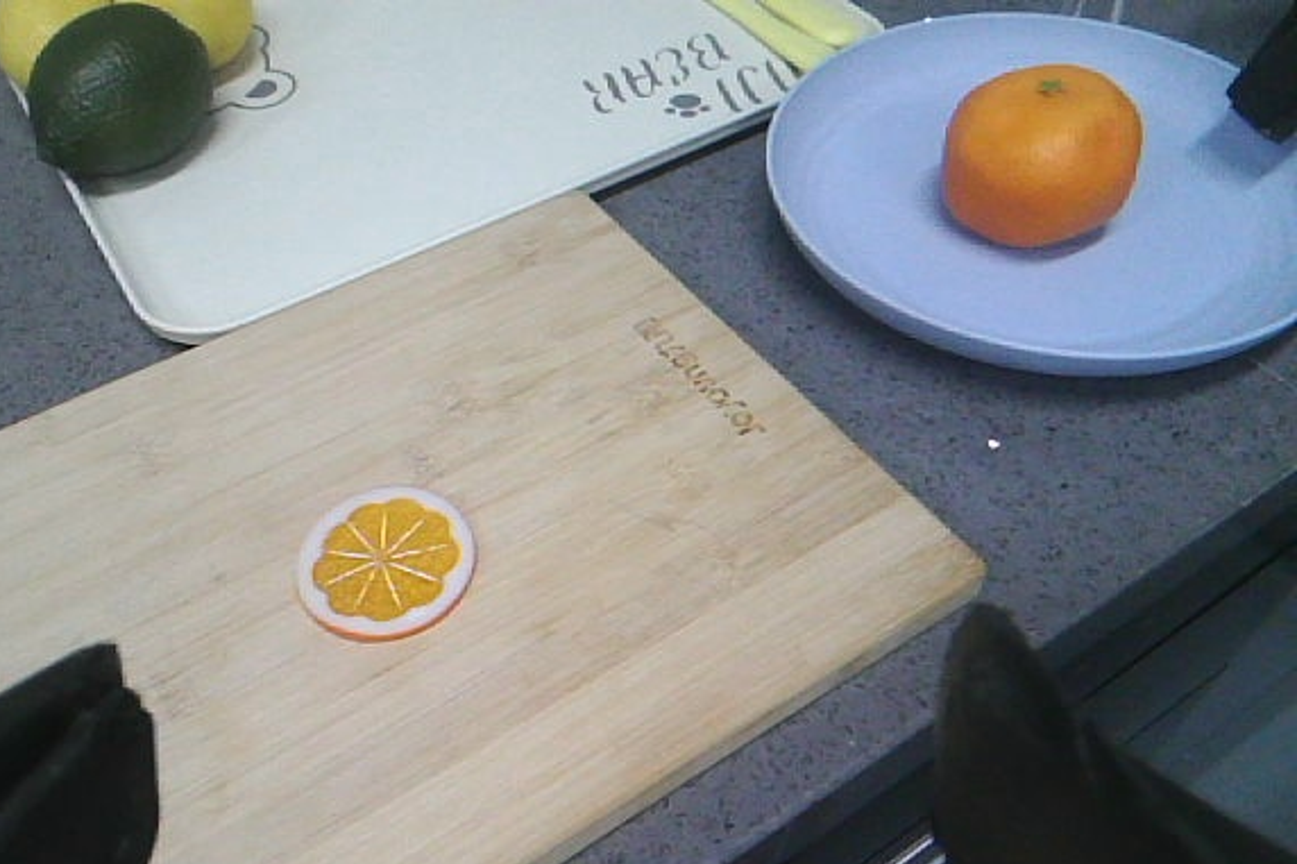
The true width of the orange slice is 5.6 centimeters.
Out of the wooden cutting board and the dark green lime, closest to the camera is the wooden cutting board.
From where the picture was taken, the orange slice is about 35.5 centimeters away.
